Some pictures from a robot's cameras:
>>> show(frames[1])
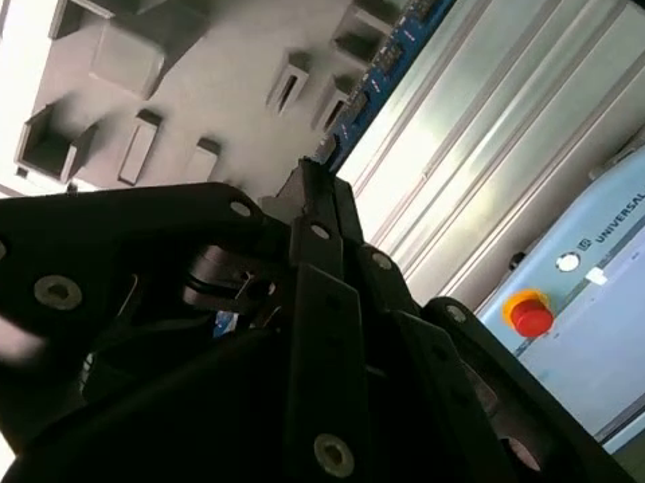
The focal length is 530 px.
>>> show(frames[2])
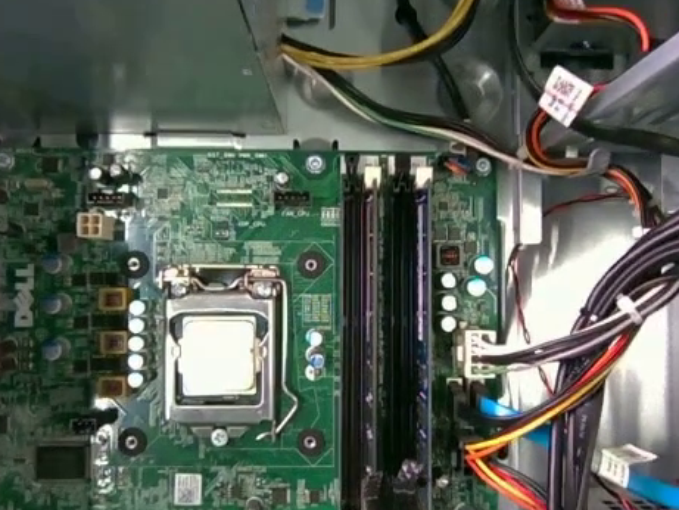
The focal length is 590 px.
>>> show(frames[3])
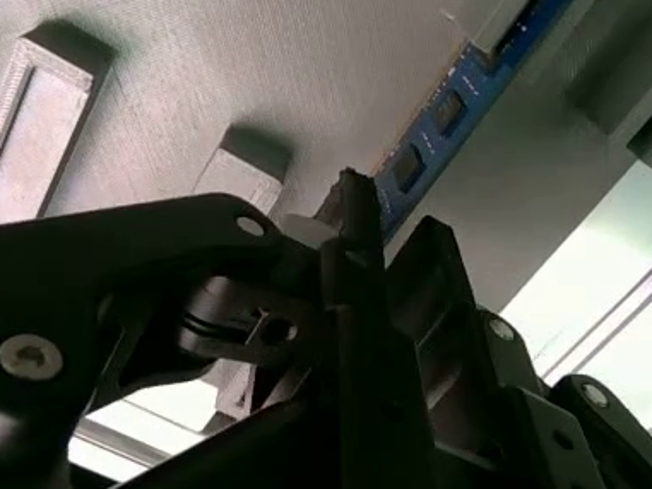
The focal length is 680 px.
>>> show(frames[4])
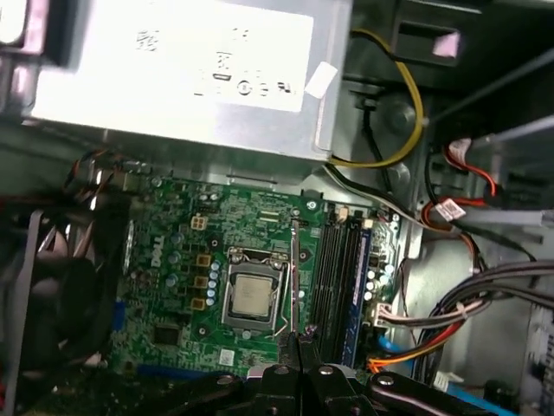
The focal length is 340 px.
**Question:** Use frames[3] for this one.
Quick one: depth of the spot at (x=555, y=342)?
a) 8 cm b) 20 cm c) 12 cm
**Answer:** b) 20 cm

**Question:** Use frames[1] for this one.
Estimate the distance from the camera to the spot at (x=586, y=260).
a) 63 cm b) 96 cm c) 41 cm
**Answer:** c) 41 cm

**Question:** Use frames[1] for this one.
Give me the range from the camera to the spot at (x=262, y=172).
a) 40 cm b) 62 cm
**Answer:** a) 40 cm

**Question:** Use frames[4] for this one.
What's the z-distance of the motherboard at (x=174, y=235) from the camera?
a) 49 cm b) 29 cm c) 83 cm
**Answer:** b) 29 cm

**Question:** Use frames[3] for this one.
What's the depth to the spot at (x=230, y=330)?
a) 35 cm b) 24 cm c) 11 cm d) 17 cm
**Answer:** c) 11 cm

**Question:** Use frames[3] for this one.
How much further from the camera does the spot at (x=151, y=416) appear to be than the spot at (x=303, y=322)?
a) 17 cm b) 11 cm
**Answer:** b) 11 cm

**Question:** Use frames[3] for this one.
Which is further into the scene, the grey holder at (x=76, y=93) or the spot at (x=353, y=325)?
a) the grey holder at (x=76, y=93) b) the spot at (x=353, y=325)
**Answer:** a) the grey holder at (x=76, y=93)

